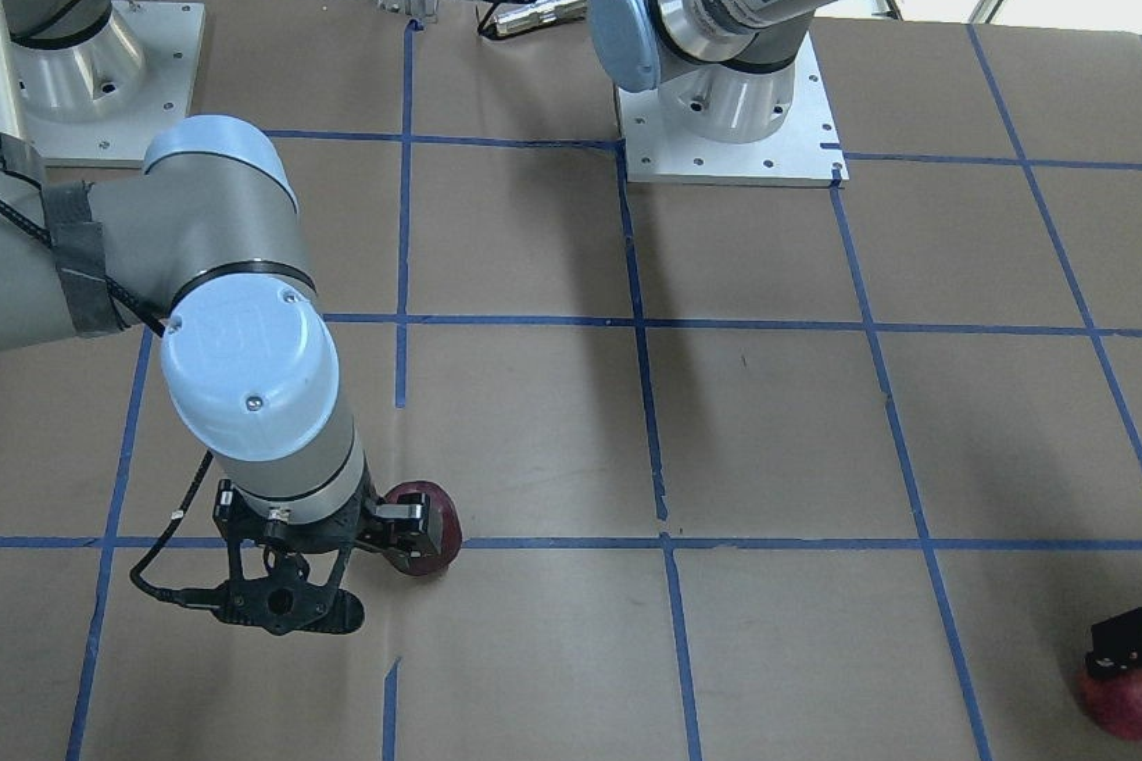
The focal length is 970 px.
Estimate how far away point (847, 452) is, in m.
0.92
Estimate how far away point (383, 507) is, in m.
0.63
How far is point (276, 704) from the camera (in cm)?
77.9
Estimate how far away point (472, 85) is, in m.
1.15
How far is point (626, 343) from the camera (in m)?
0.97
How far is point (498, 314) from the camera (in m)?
0.98
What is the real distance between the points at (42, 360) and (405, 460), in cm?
36.5
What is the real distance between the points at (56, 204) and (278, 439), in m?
0.17
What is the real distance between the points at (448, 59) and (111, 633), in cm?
74.9
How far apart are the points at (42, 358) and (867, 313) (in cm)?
82.6
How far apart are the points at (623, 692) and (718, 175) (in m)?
0.59
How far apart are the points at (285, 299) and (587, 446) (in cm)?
51.2
